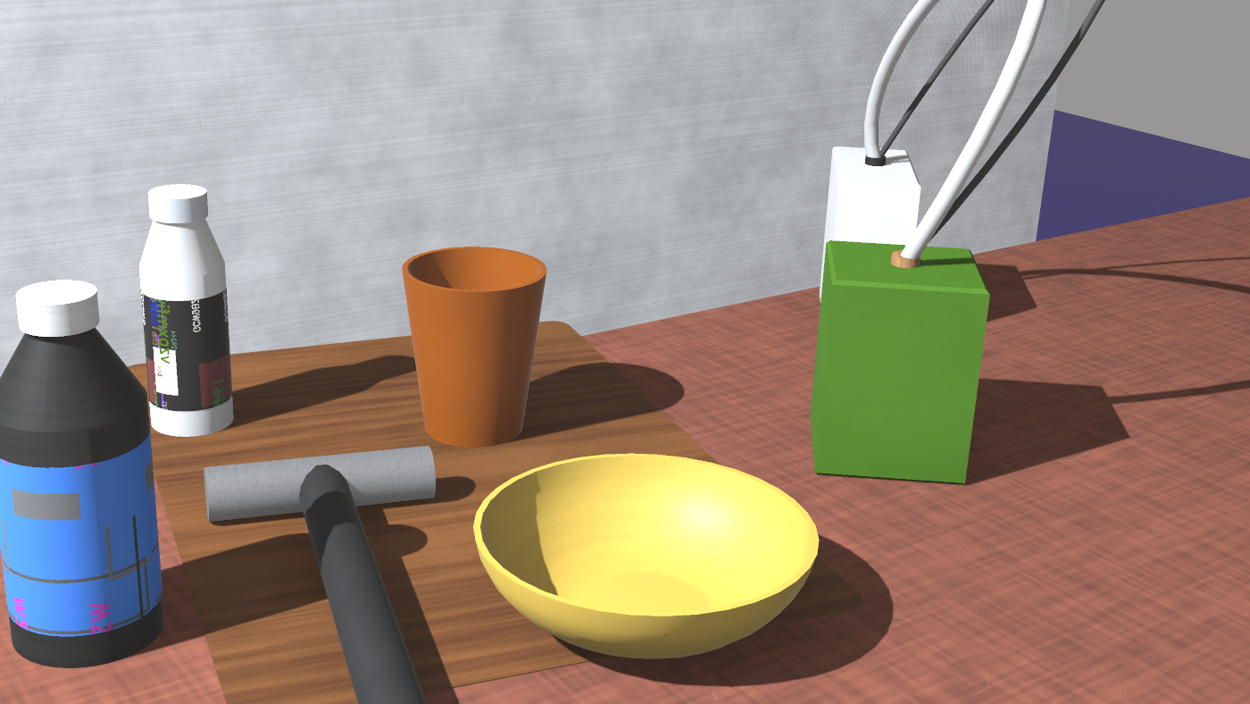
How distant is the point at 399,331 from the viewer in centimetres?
134.9

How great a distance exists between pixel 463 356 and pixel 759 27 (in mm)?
758

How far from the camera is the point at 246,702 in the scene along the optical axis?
615mm

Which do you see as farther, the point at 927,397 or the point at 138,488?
the point at 927,397

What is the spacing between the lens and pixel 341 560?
2.212 feet

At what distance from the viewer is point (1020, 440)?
0.886 metres

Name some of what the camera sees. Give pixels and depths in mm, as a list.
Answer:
- hammer (340,546): 685 mm
- bowl (645,552): 729 mm

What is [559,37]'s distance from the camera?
4.426 feet

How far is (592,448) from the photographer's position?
852 mm

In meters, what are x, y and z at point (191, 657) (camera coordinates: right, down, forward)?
(-0.180, 0.127, 0.644)

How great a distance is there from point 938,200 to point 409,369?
34.2 centimetres

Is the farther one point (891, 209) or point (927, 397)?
point (891, 209)

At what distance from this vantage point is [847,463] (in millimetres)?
827

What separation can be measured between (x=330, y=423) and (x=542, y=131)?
56.1cm

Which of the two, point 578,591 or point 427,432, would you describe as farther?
point 427,432

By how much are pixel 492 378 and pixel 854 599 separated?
0.770 ft

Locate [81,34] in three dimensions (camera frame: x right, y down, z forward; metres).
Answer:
(-0.390, -0.228, 1.112)

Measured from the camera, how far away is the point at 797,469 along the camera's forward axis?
838mm
